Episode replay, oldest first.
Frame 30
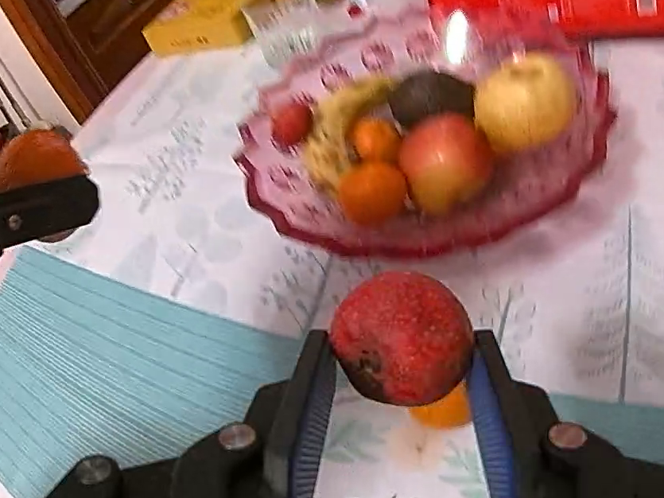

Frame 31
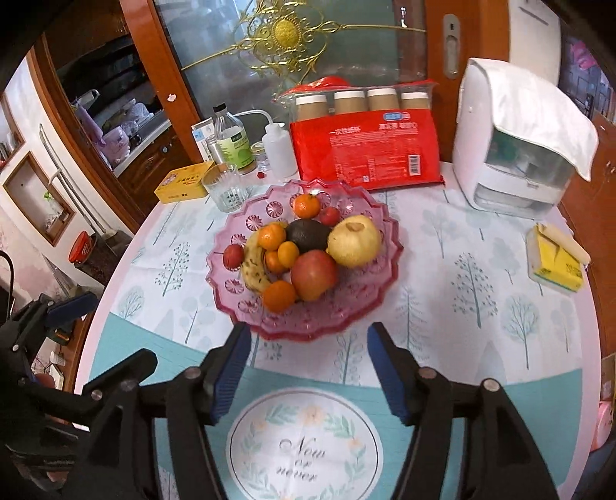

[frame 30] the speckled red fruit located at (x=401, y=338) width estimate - 3.2 cm.
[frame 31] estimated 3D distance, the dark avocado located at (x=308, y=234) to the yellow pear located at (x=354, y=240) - 9.1 cm.
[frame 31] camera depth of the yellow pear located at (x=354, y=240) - 27.6 cm.
